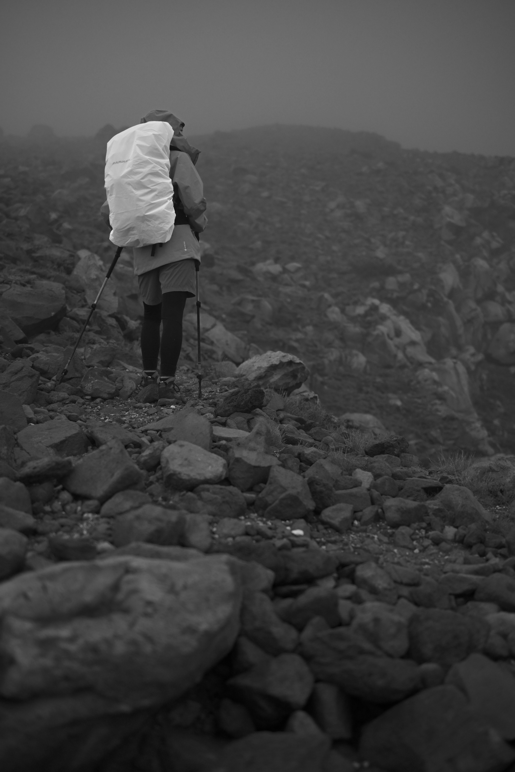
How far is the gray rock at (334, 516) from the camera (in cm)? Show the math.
Edge pixels: (319, 517), (353, 517)
Real size ≈ 22.2 cm
Size in pixels = 353 − 319 = 34 px
Focal length ≈ 600 px
Distance = focal length × real size ÷ size in pixels = 600 × 22.2 ÷ 34 = 391.8 cm
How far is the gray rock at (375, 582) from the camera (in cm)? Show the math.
Edge pixels: (355, 568), (397, 595)
Real size ≈ 26.8 cm
Size in pixels = √((397 − 355)² + (595 − 568)²) = 50 px
Distance = focal length × real size ÷ size in pixels = 600 × 26.8 ÷ 50 = 321.6 cm
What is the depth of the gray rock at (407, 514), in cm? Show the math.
Edge pixels: (383, 512), (427, 512)
Real size ≈ 30.5 cm
Size in pixels = 427 − 383 = 44 px
Distance = focal length × real size ÷ size in pixels = 600 × 30.5 ÷ 44 = 415.9 cm
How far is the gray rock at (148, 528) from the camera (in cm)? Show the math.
Edge pixels: (112, 525), (184, 523)
Real size ≈ 37.2 cm
Size in pixels = √((184 − 112)² + (525 − 523)²) = 72 px
Distance = focal length × real size ÷ size in pixels = 600 × 37.2 ÷ 72 = 310.0 cm
